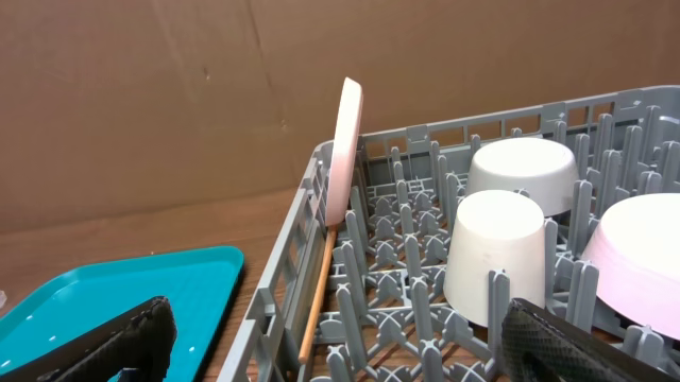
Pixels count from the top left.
The spot at pixel 511,211 sits deeper in the scene than the spot at pixel 532,322, by 161 millimetres.
Ranking the spot at pixel 116,141 and the spot at pixel 537,257 by depth, the farther comes out as the spot at pixel 116,141.
In this photo, of the spot at pixel 162,15 and the spot at pixel 483,227, the one closer to the camera is the spot at pixel 483,227.
The scene depth at the spot at pixel 588,38 is 514 millimetres.
The actual distance between the spot at pixel 162,15 and the spot at pixel 511,211 is close to 562 millimetres.
The spot at pixel 588,38 and the spot at pixel 116,141 are 806 millimetres apart.
The segment joining the spot at pixel 483,227 and the spot at pixel 537,257 has a length of 41 millimetres.
